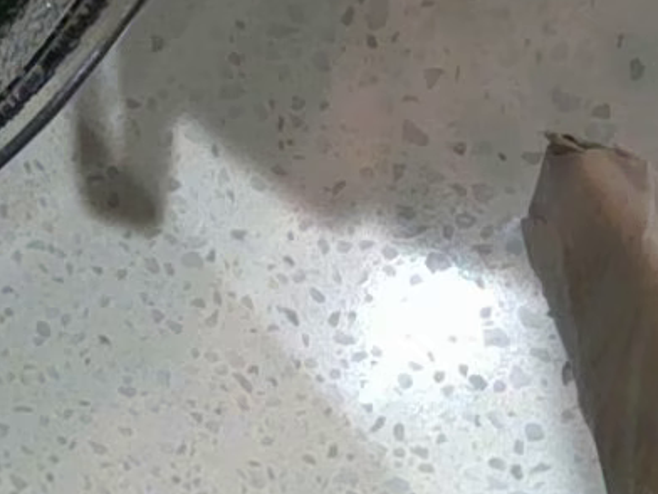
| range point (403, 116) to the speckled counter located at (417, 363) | 4.6cm |
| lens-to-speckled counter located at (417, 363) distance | 20.5cm |
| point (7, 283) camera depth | 21.5cm |
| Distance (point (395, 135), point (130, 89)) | 4.8cm |
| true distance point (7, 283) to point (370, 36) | 8.8cm |
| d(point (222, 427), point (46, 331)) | 4.1cm |
